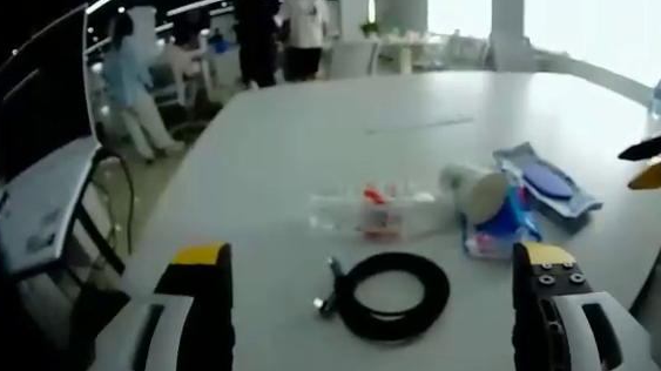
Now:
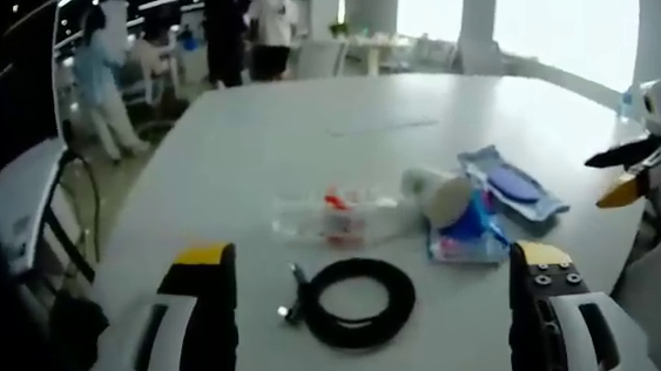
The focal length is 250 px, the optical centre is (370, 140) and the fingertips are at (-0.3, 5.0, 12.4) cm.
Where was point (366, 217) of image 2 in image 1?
[403, 212]
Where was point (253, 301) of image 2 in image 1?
[286, 293]
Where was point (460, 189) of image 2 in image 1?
[496, 186]
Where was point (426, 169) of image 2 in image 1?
[463, 166]
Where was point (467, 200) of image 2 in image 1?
[503, 196]
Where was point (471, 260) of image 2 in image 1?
[506, 255]
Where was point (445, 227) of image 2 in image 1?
[481, 222]
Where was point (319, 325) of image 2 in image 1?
[353, 318]
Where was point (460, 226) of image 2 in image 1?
[496, 222]
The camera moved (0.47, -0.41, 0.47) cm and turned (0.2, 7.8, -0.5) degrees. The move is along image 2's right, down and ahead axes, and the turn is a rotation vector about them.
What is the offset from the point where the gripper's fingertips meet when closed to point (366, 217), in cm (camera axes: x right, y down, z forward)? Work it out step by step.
Match in image 1: (403, 212)
Lens distortion: small
With the camera's turn undone = (403, 212) rotated by (-0.2, -7.8, 0.5) degrees = (368, 212)
Parallax in y = 212 - 217 = -5 px, too small to triangulate
Depth by eye ≈ 27.0 cm
Right of the camera ≈ -0.4 cm
Down from the camera ≈ 8.6 cm
Offset = (right, down, depth) - fingertips = (-0.4, 8.6, 27.0) - (-0.3, 5.0, 12.4) = (-0.1, 3.6, 14.6) cm
Would closing now pinch that exact spot? no
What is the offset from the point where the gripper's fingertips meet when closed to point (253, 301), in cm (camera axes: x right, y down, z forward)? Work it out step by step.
Match in image 1: (286, 293)
Lens distortion: too large to triangulate
Depth by eye ≈ 19.0 cm
Right of the camera ≈ -11.7 cm
Down from the camera ≈ 16.1 cm
Offset = (right, down, depth) - fingertips = (-11.7, 16.1, 19.0) - (-0.3, 5.0, 12.4) = (-11.4, 11.1, 6.6) cm
Would closing now pinch that exact spot? no
